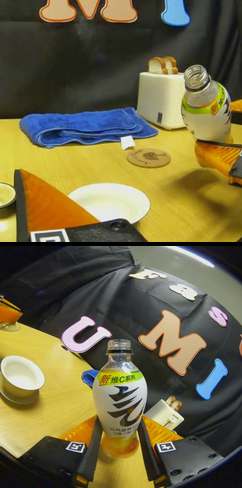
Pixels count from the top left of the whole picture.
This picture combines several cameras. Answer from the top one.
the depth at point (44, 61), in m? 0.637 m.
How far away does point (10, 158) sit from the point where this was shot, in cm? 39.6 cm.
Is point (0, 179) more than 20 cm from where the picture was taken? Yes.
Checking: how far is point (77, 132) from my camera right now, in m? 0.535 m.
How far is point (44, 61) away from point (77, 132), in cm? 28.6 cm.
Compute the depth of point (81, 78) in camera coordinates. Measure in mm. 712 mm.
